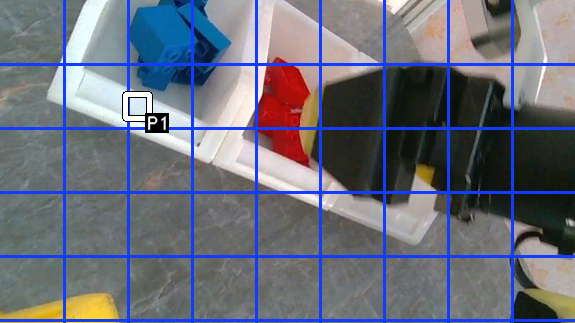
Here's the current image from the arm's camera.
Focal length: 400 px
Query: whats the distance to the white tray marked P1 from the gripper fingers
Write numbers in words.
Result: Twenty-four centimetres.
